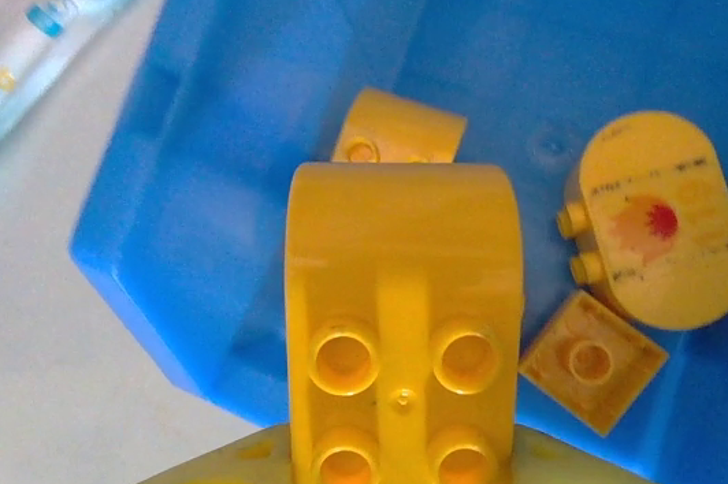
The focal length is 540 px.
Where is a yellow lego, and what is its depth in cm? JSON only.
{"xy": [590, 360], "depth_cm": 16.2}
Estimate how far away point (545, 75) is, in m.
0.186
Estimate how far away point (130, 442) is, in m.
0.209
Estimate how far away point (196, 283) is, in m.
0.125
